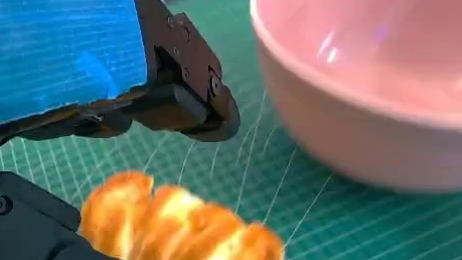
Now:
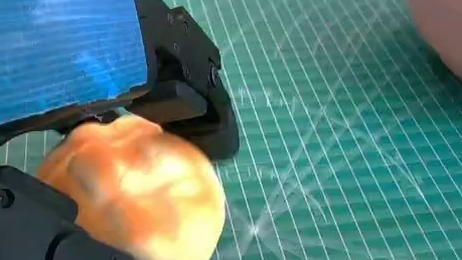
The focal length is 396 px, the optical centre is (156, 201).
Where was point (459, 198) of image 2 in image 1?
out of view
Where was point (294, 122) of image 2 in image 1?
out of view
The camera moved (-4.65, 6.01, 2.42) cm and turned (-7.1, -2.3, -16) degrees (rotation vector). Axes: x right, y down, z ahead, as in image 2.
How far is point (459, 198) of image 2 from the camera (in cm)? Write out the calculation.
In image 1: out of view, so can't triangulate
Depth: about 19.4 cm
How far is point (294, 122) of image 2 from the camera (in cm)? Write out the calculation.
In image 1: out of view, so can't triangulate
Depth: about 21.6 cm
